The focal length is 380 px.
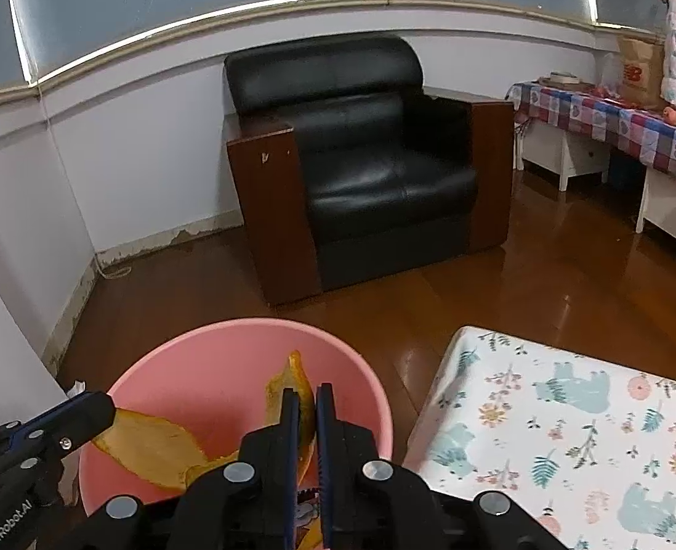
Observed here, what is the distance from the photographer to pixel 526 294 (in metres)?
1.121

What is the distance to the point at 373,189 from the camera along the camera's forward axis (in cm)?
108.9

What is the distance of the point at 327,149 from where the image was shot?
1.403 meters

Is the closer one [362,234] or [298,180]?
[298,180]

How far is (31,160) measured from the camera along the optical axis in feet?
3.668

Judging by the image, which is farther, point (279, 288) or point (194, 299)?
point (194, 299)

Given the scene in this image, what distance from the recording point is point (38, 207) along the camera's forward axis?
1155mm

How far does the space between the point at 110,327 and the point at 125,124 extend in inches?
35.19

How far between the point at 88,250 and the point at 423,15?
6.472ft

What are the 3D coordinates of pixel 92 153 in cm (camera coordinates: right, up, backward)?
(-110.4, 58.1, -140.4)

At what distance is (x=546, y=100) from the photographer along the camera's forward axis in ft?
5.278

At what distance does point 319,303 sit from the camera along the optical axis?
121.3 cm

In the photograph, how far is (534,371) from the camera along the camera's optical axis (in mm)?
266

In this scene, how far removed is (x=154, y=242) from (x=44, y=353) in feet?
2.734

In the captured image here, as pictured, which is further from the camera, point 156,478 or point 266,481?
point 156,478

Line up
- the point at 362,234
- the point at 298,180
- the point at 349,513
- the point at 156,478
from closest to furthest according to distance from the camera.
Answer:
the point at 349,513 → the point at 156,478 → the point at 298,180 → the point at 362,234

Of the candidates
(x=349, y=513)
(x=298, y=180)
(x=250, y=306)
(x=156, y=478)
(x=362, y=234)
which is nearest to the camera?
(x=349, y=513)

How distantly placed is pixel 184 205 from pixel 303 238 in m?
0.901

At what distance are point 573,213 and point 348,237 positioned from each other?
1.203m

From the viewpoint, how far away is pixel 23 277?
997 millimetres

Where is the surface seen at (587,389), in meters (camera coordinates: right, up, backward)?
(0.200, -0.085, -0.242)

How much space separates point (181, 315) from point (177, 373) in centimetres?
102.4

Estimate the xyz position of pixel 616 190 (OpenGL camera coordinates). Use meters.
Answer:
(1.643, 0.516, -1.744)
